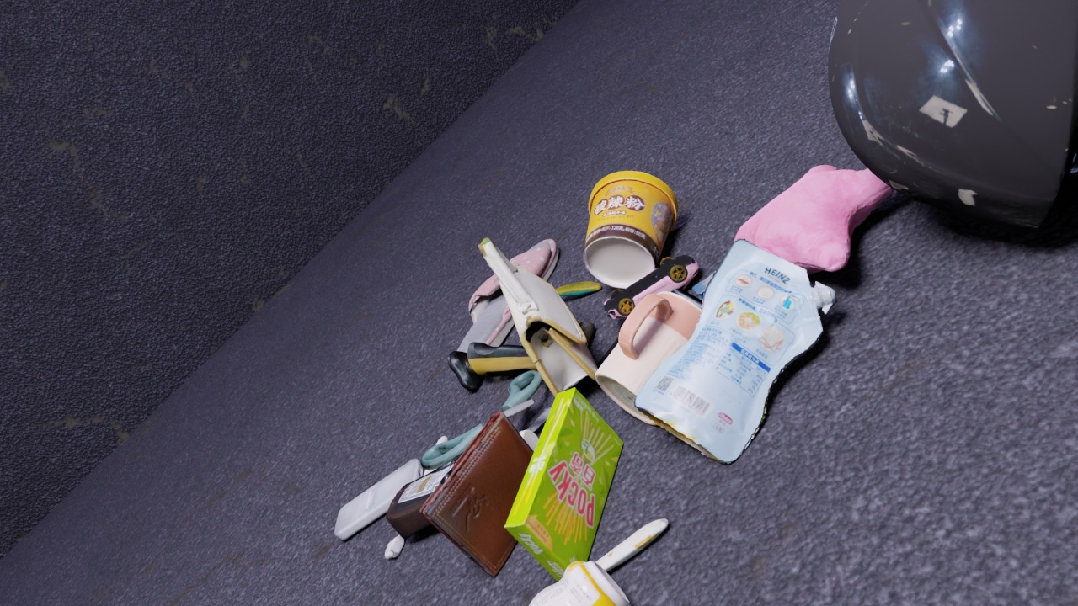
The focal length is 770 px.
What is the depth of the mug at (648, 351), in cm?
74.5
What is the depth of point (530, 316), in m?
0.832
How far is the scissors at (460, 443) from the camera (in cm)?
90.9
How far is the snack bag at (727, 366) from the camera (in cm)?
68.5
